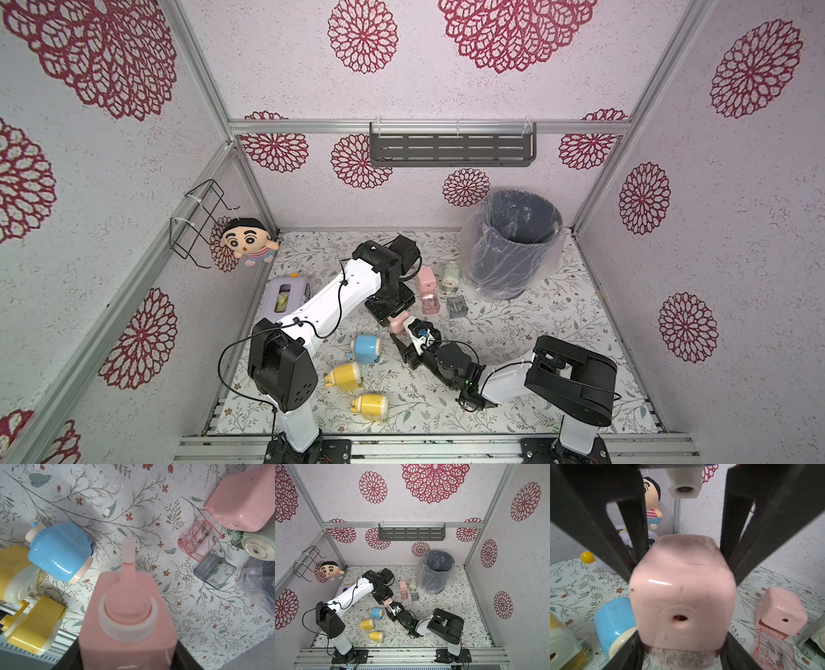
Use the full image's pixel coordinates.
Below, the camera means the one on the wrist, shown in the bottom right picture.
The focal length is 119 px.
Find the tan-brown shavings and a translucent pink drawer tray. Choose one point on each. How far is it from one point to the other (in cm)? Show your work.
Tan-brown shavings: at (684, 660), depth ≈ 7.7 cm
Translucent pink drawer tray: at (660, 657), depth ≈ 7.6 cm
Difference in the image plane ≈ 1.6 cm
Depth difference = 7.7 - 7.6 = 0.1 cm
Straight-line distance = √(difference in the image plane² + depth difference²) = √(1.6² + 0.1²) = 1.6 cm
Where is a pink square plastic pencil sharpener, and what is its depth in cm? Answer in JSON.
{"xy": [682, 592], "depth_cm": 5.0}
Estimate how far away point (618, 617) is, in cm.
15.0
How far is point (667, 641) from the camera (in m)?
0.066
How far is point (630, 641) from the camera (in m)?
0.079
